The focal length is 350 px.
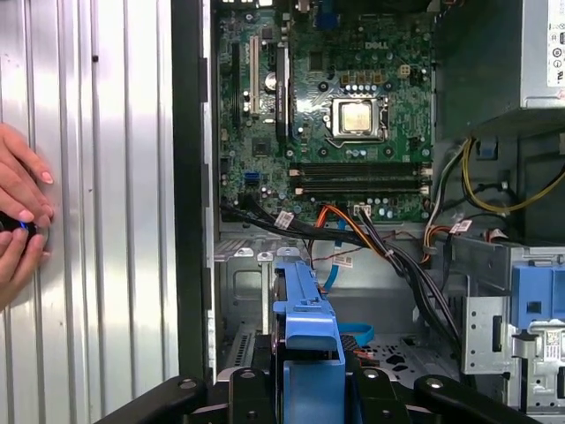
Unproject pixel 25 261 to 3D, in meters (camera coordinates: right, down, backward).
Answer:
(-0.297, 0.051, -0.402)

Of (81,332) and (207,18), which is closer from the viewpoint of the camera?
(207,18)

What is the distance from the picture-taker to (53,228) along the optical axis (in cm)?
43.3

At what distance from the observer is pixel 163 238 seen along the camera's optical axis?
17.02 inches

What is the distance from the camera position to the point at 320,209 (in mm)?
407

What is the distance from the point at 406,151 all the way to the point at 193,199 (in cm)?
27.0

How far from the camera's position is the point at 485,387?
0.973 ft

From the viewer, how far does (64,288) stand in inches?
17.16

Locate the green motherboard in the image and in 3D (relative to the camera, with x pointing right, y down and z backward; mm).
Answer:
(335, 115), at (64, -118, -406)

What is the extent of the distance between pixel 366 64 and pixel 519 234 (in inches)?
10.54

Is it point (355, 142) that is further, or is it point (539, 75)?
point (355, 142)

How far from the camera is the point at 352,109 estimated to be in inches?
15.94

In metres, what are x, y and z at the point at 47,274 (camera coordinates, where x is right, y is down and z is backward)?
(-0.294, 0.072, -0.435)

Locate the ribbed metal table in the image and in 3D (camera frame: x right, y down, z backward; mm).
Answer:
(115, 221), at (-206, 5, -433)

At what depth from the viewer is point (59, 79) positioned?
1.377ft

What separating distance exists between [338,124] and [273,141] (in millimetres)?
78

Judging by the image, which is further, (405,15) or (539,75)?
(405,15)

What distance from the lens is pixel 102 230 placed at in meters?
0.43

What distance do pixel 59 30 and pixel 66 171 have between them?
16.9cm
